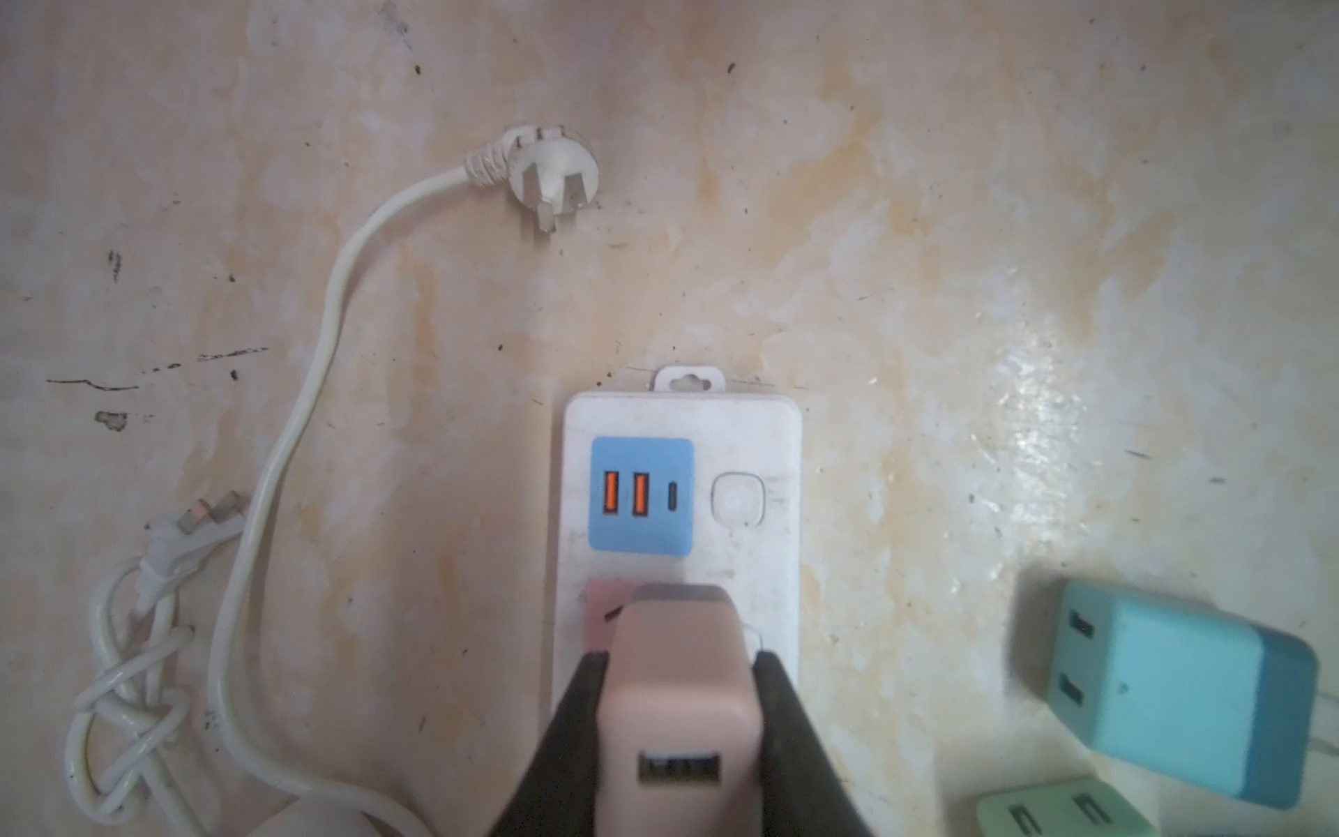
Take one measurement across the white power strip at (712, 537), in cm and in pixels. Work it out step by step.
Real size ≈ 7.6 cm
Edges: (558, 535), (798, 539)
Size in pixels = √((798 − 558)² + (539 − 535)²) = 240 px
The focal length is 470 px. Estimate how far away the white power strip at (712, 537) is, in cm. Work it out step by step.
Depth = focal length × real size ÷ size in pixels = 470 × 7.6 ÷ 240 = 14.9 cm
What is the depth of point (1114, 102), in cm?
15.6
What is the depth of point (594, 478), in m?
0.152
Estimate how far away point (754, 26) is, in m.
0.182
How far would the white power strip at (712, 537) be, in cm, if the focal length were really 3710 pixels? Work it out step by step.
Depth = focal length × real size ÷ size in pixels = 3710 × 7.6 ÷ 240 = 117.5 cm
